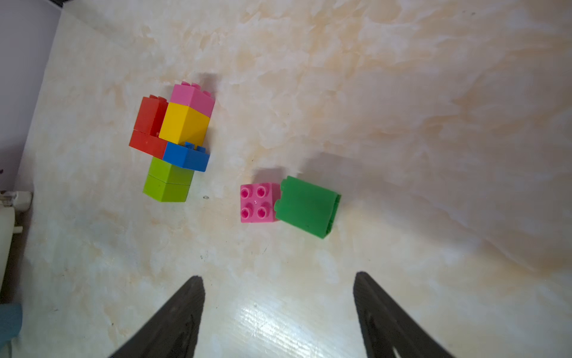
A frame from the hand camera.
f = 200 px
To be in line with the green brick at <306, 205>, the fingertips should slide 1.9 cm right.
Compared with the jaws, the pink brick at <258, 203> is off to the left.
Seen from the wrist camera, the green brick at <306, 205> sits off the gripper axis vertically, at 0.3 cm up.
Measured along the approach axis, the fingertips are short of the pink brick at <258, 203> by 8.2 cm.
